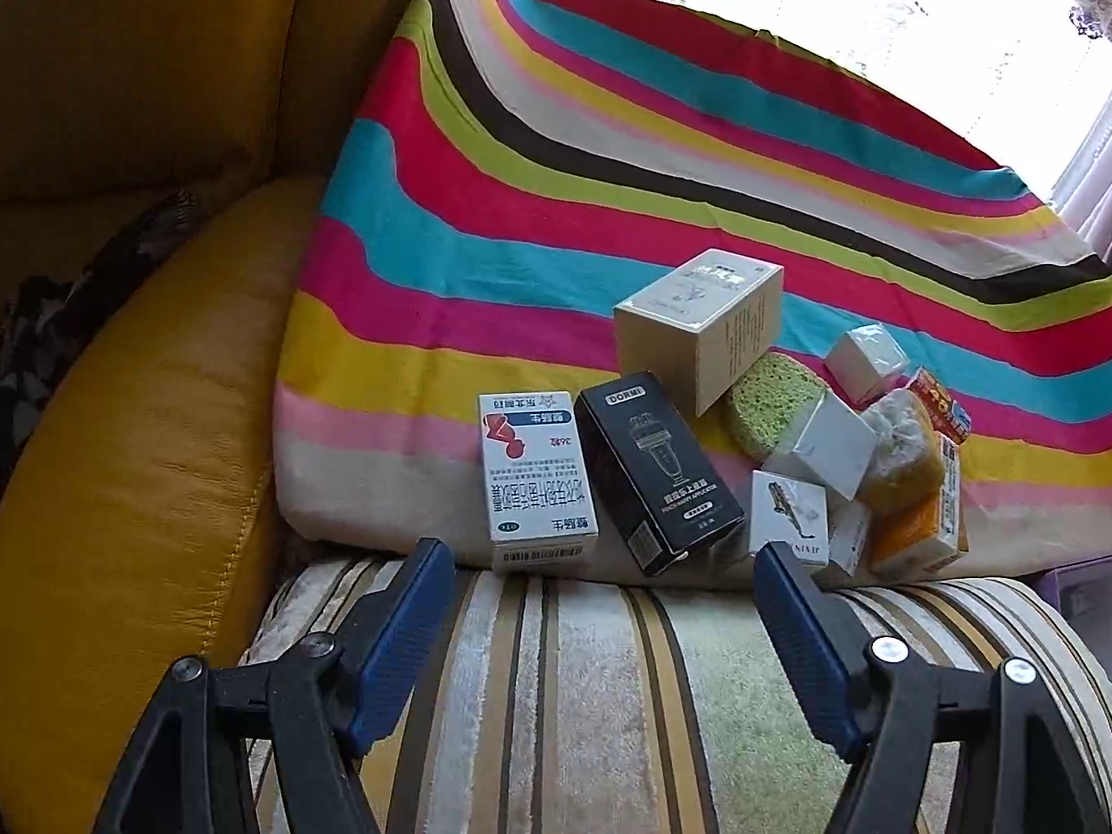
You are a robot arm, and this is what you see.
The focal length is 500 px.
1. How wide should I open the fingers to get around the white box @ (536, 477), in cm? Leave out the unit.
4.0
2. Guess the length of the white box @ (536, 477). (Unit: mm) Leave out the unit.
70
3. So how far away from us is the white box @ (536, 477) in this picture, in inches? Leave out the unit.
7.4
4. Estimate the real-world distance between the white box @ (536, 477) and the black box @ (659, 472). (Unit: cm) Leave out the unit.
5.0
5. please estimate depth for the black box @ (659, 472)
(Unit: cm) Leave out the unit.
20.1
